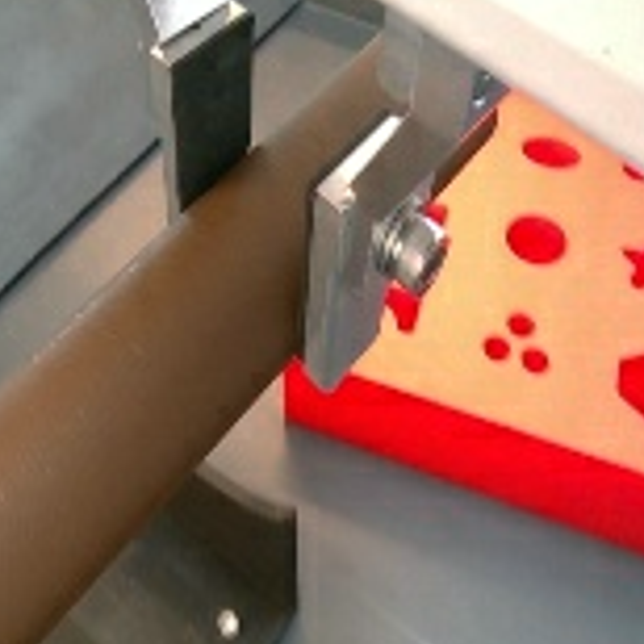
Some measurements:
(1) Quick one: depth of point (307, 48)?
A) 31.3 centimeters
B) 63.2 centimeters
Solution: B) 63.2 centimeters
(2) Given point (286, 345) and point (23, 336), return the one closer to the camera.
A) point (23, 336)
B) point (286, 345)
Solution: B) point (286, 345)
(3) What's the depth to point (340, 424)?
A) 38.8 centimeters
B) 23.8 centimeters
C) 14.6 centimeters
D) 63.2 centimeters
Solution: A) 38.8 centimeters
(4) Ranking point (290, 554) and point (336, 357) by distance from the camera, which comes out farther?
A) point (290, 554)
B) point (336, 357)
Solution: A) point (290, 554)
